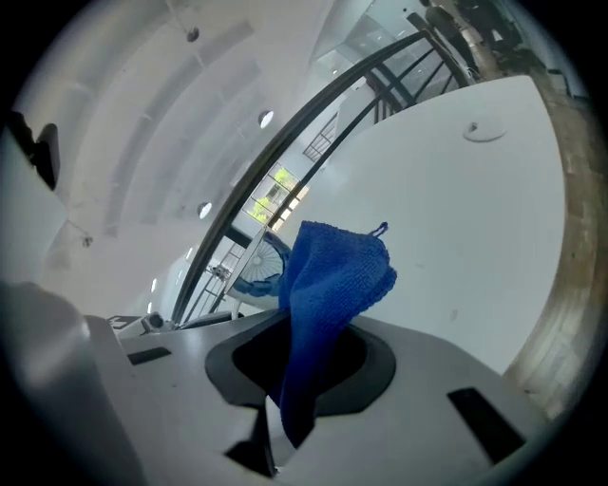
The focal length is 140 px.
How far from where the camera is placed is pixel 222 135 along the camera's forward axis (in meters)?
3.683

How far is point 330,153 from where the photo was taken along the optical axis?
2.212 ft

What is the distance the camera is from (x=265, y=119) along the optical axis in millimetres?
3257

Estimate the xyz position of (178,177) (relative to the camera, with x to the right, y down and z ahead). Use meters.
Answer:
(-3.727, -1.850, 3.203)

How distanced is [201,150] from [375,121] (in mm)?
4673

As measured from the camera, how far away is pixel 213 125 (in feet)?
10.128

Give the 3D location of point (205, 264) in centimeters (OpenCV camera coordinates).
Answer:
(-55.6, 13.8, 70.6)

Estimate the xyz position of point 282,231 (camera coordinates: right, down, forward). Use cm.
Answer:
(-8.3, -3.2, 52.8)

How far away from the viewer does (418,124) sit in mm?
192

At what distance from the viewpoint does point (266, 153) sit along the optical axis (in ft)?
1.900

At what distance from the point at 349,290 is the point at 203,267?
87.7cm

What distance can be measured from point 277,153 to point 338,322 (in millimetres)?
706

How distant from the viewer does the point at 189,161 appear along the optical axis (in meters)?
3.269

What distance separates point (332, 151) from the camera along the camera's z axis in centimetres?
68.1

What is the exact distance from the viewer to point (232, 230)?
0.675 m
